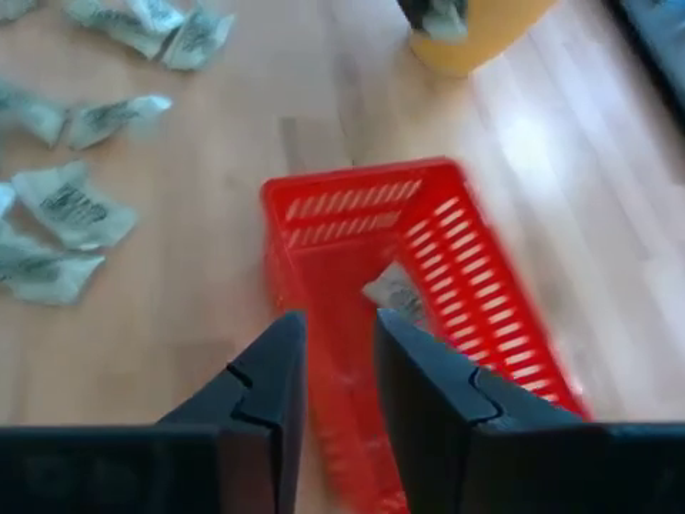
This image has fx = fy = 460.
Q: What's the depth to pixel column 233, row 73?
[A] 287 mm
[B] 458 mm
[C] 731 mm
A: A
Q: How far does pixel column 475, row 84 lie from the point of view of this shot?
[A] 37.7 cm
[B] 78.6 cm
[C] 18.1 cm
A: A
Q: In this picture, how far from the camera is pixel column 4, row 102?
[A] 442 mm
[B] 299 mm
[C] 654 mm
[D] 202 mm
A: D
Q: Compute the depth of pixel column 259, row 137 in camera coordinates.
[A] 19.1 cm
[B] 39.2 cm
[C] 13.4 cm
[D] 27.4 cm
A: D
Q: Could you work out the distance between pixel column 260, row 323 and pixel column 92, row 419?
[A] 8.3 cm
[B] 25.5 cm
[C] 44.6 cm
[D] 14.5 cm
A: A
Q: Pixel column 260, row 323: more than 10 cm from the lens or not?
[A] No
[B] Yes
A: B
